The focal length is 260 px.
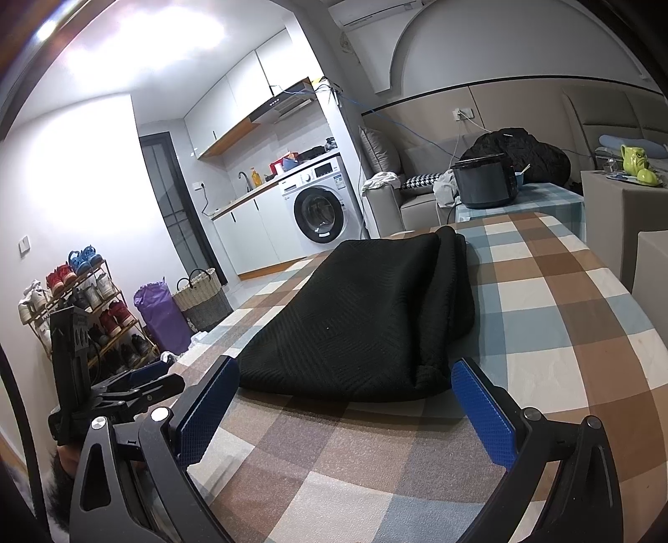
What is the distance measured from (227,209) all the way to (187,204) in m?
0.568

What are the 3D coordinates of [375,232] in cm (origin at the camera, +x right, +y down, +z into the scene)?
(29.9, -48.0, 221.0)

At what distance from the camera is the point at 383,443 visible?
16.2 cm

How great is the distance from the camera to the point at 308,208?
2.488m

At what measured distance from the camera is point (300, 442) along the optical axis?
18.7 centimetres

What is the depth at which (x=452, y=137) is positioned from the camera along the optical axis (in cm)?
205.5

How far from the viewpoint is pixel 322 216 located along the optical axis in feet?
8.063

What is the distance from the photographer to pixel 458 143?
6.541 feet

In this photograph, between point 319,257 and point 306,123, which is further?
point 306,123

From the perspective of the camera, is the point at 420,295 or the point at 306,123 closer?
the point at 420,295

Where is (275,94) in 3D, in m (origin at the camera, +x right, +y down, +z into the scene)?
(-0.722, -2.088, 2.100)

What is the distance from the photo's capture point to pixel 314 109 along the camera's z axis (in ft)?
8.057

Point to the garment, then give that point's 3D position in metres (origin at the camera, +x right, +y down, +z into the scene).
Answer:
(368, 313), at (0.031, 0.032, 0.296)

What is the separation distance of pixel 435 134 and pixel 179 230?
314.9cm

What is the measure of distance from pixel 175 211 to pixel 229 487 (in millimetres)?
3336

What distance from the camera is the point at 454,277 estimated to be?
286 mm

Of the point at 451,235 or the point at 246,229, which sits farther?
the point at 246,229

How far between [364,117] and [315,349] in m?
2.875
